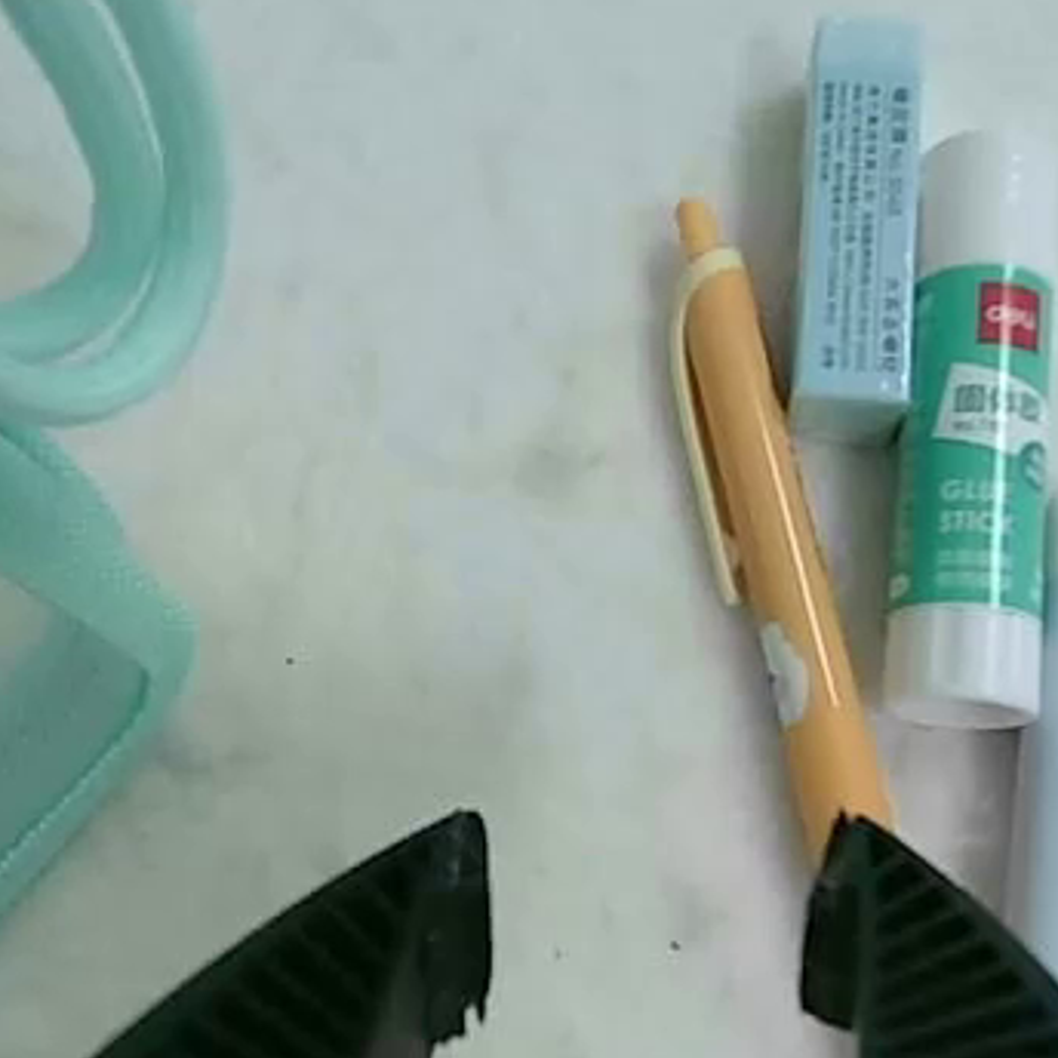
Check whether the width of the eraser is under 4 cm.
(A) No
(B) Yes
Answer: (B)
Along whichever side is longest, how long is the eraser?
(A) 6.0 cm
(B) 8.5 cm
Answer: (A)
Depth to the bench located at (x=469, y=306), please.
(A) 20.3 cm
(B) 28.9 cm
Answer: (A)
